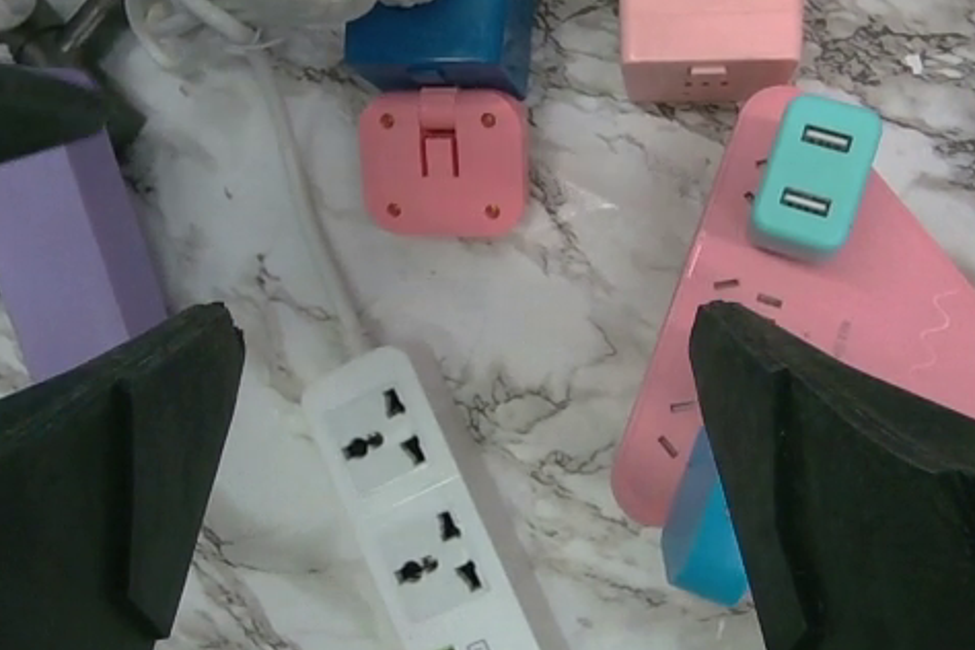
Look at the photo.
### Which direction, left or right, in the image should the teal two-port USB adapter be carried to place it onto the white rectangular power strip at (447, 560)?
left

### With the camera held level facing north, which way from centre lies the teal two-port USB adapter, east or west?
east

